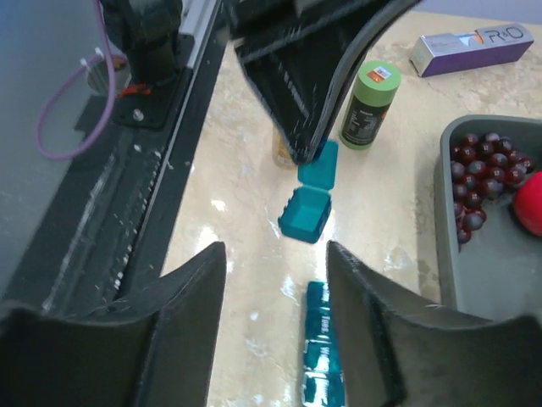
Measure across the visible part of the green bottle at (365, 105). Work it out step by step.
Real size ≈ 11.3 cm
Endpoints: (348, 146), (386, 61)
Apparent size = √((386 - 348)² + (146 - 61)²) = 93 px
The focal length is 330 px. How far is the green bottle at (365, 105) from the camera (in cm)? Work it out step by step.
Distance from the camera = focal length × real size / apparent size = 330 × 11.3 / 93 = 40.1 cm
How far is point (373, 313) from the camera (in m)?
0.076
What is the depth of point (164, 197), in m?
0.412
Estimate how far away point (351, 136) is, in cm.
43.7
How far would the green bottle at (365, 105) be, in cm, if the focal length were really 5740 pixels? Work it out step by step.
Distance from the camera = focal length × real size / apparent size = 5740 × 11.3 / 93 = 697.4 cm
